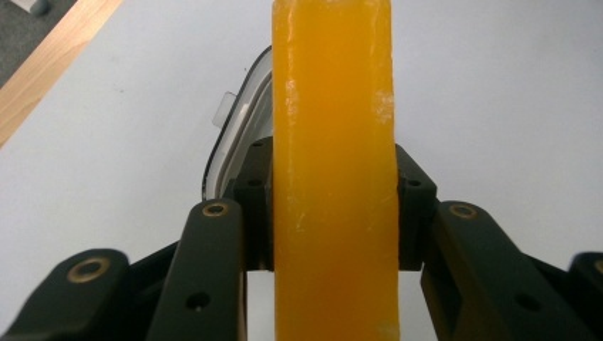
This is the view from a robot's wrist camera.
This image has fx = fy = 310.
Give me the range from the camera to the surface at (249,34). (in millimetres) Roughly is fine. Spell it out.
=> Two hundred forty-eight millimetres.
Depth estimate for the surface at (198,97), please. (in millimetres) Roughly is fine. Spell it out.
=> Two hundred thirty-nine millimetres.
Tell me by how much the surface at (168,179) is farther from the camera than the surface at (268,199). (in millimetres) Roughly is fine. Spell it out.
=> One hundred forty-seven millimetres.
